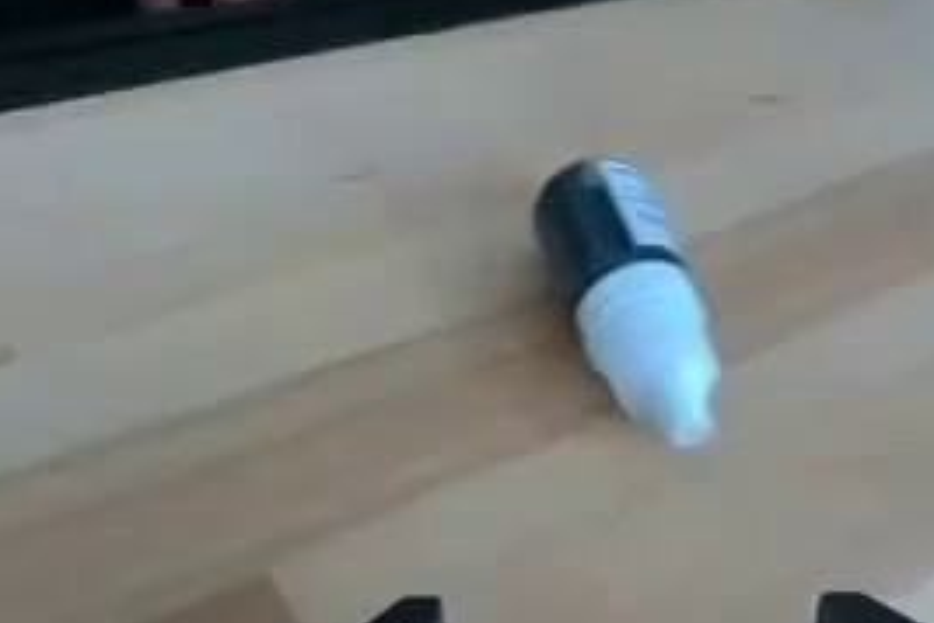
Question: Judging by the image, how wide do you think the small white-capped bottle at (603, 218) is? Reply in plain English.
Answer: In reality, the small white-capped bottle at (603, 218) is 1.7 cm wide.

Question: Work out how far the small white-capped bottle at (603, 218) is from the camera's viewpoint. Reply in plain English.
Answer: Measured from the camera, the small white-capped bottle at (603, 218) is 16.7 cm away.

